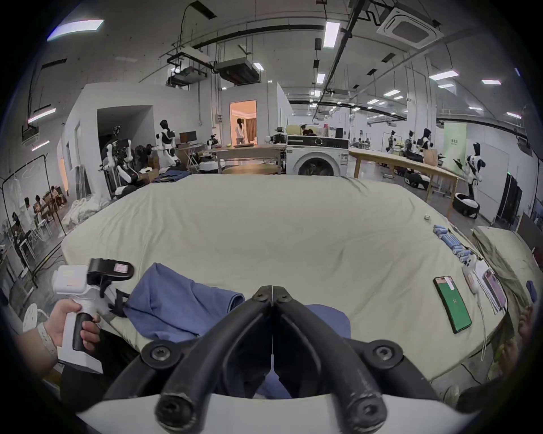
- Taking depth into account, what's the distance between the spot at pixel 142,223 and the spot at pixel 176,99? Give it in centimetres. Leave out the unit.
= 609.9
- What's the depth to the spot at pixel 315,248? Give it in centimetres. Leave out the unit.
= 39.5
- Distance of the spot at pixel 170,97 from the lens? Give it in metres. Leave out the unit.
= 3.721
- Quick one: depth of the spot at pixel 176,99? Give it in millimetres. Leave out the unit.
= 3980
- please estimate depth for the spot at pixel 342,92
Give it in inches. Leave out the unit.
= 237.3
